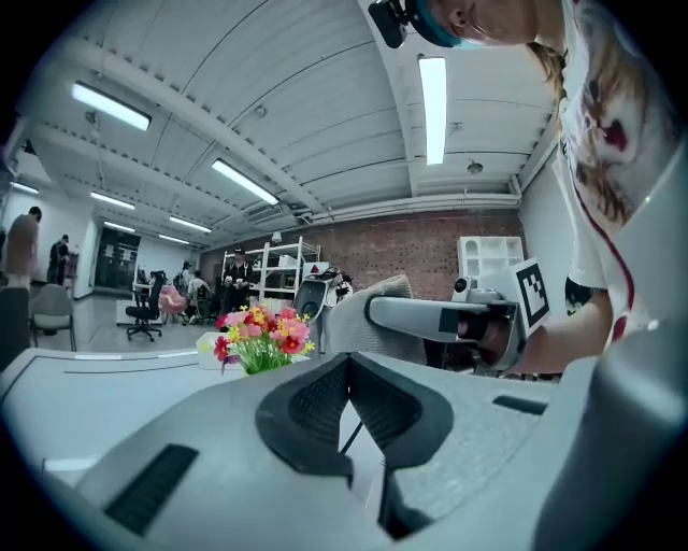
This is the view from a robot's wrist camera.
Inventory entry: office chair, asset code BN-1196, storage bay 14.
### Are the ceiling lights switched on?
Yes, they are lit.

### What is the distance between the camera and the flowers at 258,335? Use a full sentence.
The flowers at 258,335 is at a depth of 0.21 m.

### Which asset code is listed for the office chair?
BN-1196

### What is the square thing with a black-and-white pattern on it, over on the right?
A fiducial marker tag

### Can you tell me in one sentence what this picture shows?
A wide fisheye view from a gripper shows a bright workshop-like room with a bunch of colorful flowers, a person close by on the right, and other people and chairs in the background.

